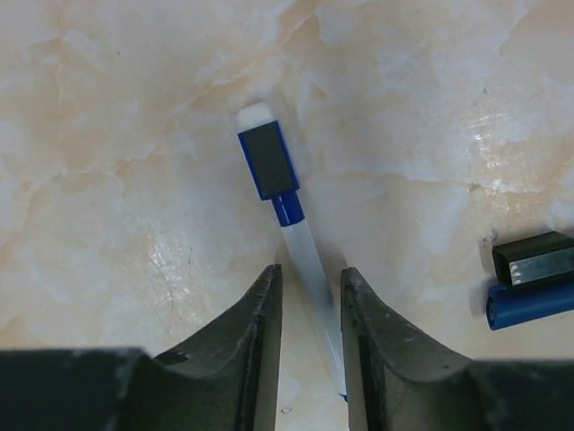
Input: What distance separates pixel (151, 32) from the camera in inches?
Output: 5.4 in.
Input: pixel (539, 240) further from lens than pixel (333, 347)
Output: No.
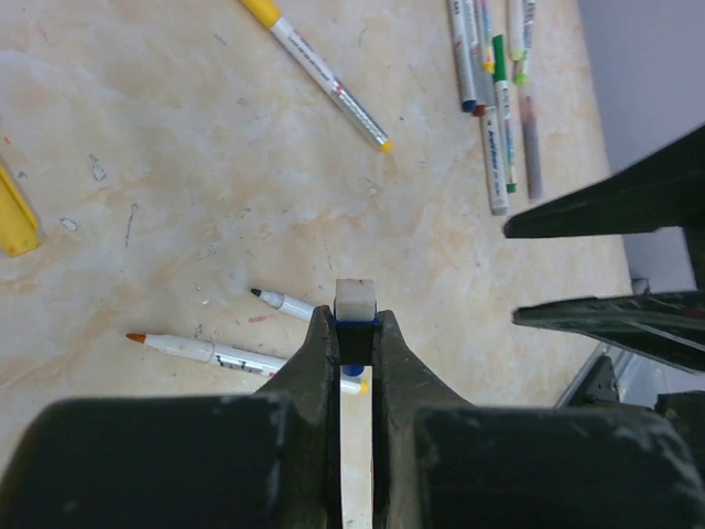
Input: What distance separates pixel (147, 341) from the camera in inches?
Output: 7.0 in.
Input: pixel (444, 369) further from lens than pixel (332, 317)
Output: Yes.
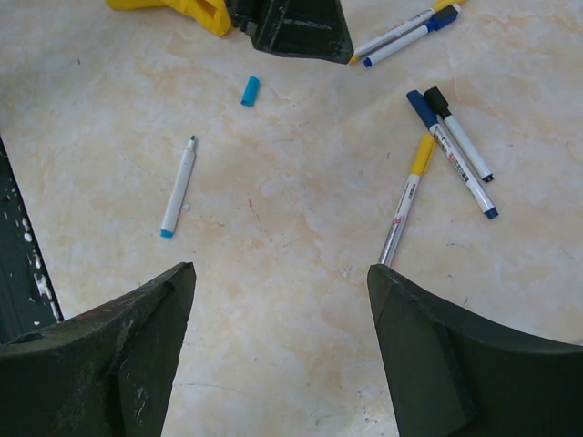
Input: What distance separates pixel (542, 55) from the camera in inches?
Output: 13.4 in.
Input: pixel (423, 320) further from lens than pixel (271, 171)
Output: No.
